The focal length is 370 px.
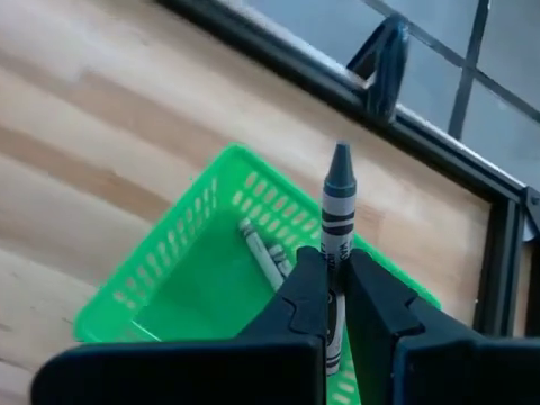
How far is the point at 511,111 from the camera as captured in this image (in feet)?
5.617

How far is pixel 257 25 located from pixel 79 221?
17.9 centimetres

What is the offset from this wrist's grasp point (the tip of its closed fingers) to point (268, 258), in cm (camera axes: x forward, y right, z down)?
(12.0, -2.2, 1.6)

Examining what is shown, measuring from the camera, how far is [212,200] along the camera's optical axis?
0.699 ft

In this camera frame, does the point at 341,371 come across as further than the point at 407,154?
No

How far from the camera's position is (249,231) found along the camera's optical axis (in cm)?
23.0

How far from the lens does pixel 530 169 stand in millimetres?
1637

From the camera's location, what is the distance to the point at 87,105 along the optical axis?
234mm

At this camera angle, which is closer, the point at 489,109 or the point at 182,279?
the point at 182,279

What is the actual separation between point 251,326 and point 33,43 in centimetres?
25.0

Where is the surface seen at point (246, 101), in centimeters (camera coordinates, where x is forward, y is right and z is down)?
(26.6, -1.6, -7.3)

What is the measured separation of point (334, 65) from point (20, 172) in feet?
0.717

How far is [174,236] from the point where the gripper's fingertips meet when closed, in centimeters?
10.6

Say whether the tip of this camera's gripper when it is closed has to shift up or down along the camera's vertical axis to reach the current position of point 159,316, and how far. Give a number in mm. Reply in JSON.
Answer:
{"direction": "down", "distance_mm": 45}

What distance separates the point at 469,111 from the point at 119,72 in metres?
1.748

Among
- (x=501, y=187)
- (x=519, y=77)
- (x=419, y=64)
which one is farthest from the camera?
(x=519, y=77)

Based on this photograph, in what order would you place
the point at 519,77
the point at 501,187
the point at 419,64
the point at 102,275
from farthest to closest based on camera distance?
1. the point at 519,77
2. the point at 419,64
3. the point at 501,187
4. the point at 102,275

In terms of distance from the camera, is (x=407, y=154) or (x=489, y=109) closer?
(x=407, y=154)

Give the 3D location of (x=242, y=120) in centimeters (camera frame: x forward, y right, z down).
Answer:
(26.1, -1.9, -5.8)

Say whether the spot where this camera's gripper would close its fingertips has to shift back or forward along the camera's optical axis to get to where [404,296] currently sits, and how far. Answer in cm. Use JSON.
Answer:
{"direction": "back", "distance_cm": 3.6}

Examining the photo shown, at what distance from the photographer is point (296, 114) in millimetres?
275

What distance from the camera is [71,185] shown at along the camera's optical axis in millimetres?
219

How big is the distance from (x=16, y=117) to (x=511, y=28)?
8.081 ft

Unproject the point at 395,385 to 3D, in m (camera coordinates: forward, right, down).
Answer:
(0.059, 0.021, 0.031)

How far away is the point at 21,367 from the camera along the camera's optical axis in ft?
0.620

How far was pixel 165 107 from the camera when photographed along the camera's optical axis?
248 mm

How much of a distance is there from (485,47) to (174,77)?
6.824ft
